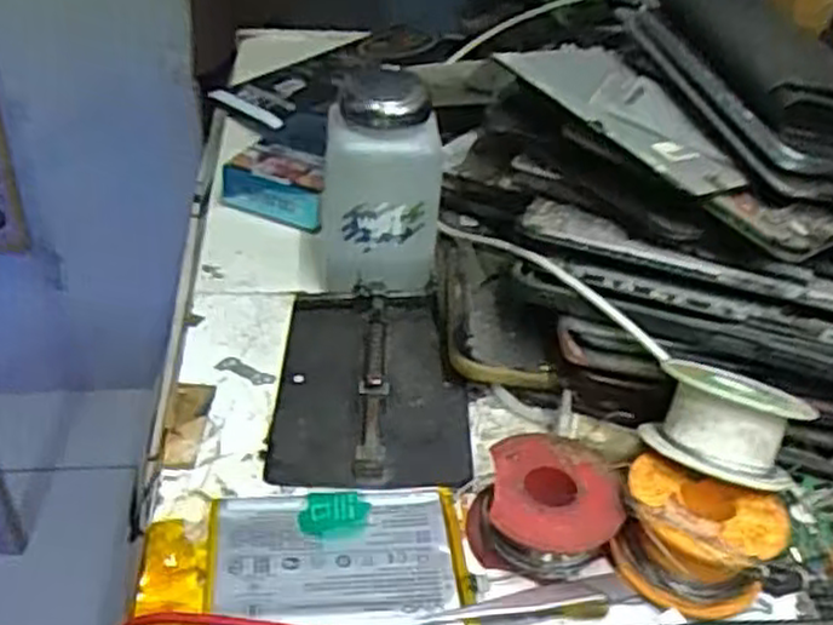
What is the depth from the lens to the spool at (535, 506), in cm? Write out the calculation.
Opposite edges: (466, 515), (626, 514)
Real size parallel to the image plane ≈ 5.7 cm
Size in pixels = √((626 − 466)² + (515 − 514)²) = 160 px
Focal length ≈ 890 px
Distance from the camera = focal length × real size ÷ size in pixels = 890 × 5.7 ÷ 160 = 31.7 cm
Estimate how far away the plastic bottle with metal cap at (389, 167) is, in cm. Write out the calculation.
Opposite edges: (389, 68), (372, 293)
Real size parallel to the image plane ≈ 10.5 cm
Size in pixels = √((389 − 372)² + (293 − 68)²) = 226 px
Distance from the camera = focal length × real size ÷ size in pixels = 890 × 10.5 ÷ 226 = 41.3 cm
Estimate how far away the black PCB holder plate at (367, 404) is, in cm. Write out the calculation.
Opposite edges: (269, 429), (470, 429)
Real size parallel to the image plane ≈ 8.5 cm
Size in pixels = 470 − 269 = 201 px
Distance from the camera = focal length × real size ÷ size in pixels = 890 × 8.5 ÷ 201 = 37.6 cm
